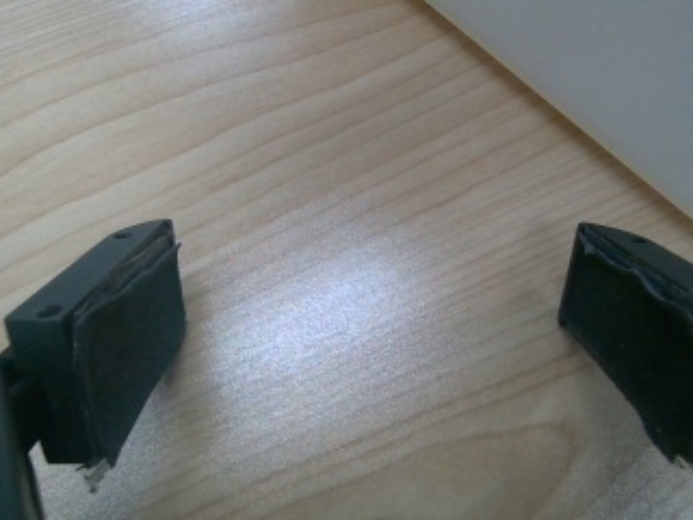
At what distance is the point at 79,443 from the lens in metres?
0.068

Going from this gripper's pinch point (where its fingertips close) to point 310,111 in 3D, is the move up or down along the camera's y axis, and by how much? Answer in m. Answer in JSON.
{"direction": "up", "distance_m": 0.051}

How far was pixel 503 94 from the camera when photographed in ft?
0.526

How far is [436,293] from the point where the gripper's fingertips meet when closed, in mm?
25

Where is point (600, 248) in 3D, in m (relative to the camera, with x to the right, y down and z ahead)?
(0.050, -0.002, 0.092)

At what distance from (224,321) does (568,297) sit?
84 mm

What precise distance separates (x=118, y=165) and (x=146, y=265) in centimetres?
7.2

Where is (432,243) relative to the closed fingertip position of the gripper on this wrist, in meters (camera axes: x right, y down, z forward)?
(0.016, -0.007, 0.024)

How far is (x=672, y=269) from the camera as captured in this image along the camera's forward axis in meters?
0.079

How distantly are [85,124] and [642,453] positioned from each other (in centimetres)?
18.3

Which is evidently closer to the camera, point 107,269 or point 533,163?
point 107,269

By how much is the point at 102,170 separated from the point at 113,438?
96 mm

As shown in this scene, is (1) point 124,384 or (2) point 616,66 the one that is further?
(2) point 616,66

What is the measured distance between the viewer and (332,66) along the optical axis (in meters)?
0.162

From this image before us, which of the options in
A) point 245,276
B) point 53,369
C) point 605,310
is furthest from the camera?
point 245,276

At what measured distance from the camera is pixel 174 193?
0.140 metres

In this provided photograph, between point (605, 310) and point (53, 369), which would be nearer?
point (53, 369)

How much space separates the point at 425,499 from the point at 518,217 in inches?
3.23

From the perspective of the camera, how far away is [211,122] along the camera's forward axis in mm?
151

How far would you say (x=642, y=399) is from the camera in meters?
0.082

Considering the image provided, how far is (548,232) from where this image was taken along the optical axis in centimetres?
13.9

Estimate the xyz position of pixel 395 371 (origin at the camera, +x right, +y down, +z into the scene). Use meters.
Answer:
(0.012, 0.029, 0.120)

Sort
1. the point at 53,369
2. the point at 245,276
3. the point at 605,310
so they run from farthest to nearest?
the point at 245,276, the point at 605,310, the point at 53,369

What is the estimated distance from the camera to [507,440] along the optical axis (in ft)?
0.376

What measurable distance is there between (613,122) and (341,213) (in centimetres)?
8.5

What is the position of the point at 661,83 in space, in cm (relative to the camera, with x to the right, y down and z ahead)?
(8.3, -4.6, 12.3)

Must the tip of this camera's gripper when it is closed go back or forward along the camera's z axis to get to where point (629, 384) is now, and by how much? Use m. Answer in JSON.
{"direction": "back", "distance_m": 0.026}
